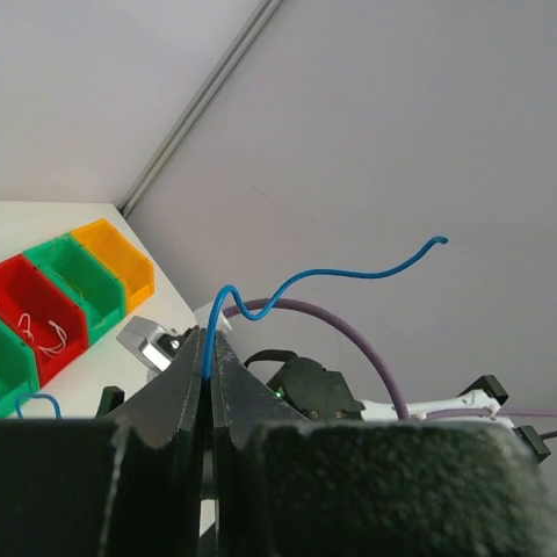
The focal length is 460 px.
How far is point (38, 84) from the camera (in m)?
0.720
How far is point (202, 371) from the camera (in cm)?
10.6
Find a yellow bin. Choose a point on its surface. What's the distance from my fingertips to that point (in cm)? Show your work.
Where the fingertips would meet: pixel (206, 338), depth ≈ 14.9 cm
Yellow bin: pixel (99, 237), depth ≈ 91.7 cm
Forward = object depth − fingertip depth = 91.7 − 14.9 = 76.8 cm
Right of the fingertips ≈ -22.5 cm
Down from the fingertips ≈ -11.4 cm
Distance = √(forward² + right² + down²) = √(76.8² + (-22.5)² + (-11.4)²) = 80.8 cm
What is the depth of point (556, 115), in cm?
68.6
